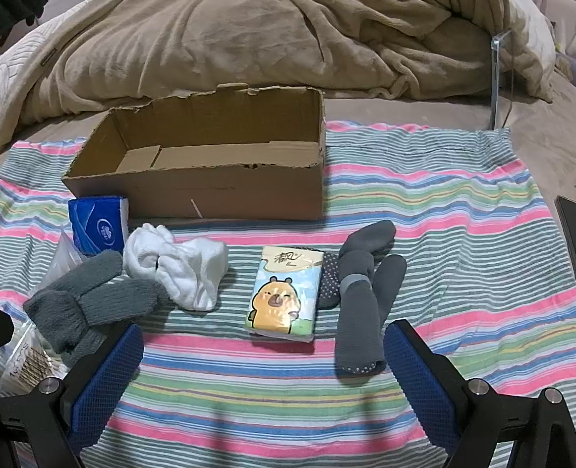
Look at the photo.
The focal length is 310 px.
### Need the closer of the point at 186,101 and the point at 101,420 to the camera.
The point at 101,420

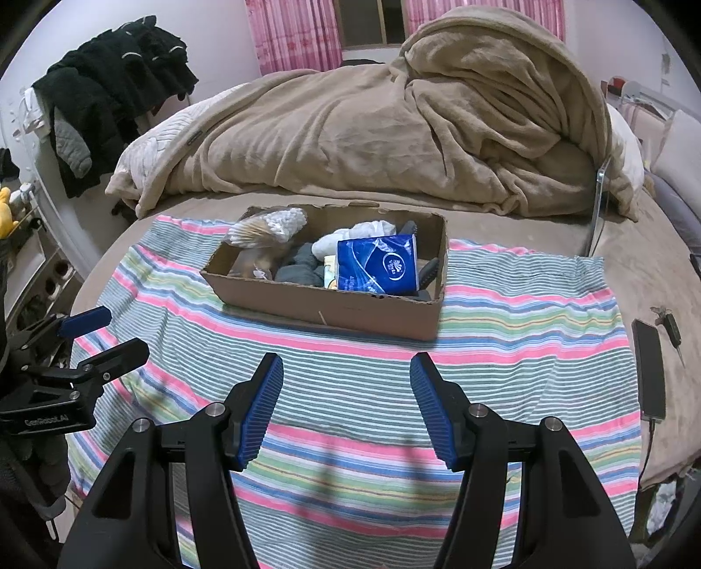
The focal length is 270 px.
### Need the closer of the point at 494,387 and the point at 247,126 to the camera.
The point at 494,387

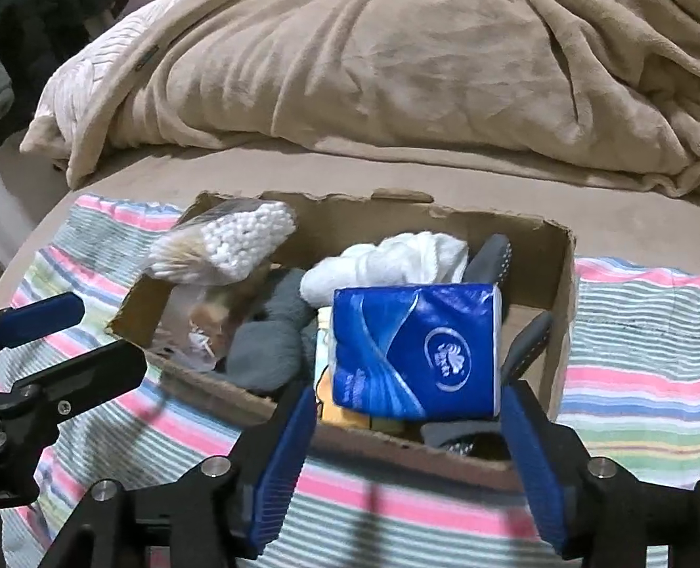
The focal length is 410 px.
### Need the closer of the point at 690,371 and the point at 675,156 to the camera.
The point at 690,371

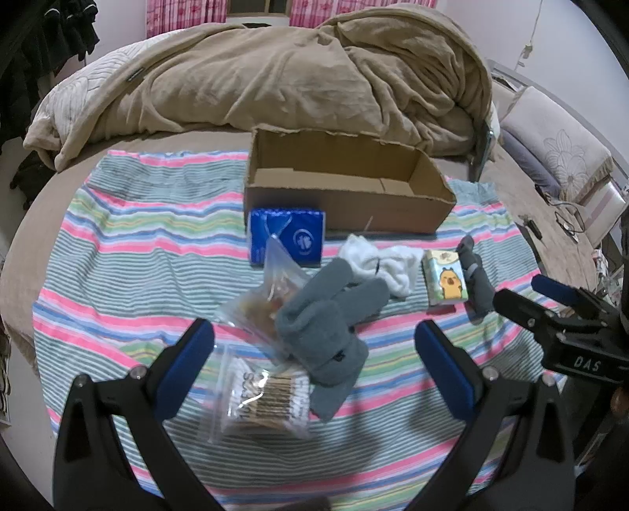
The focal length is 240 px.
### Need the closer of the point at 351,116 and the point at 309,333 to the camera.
The point at 309,333

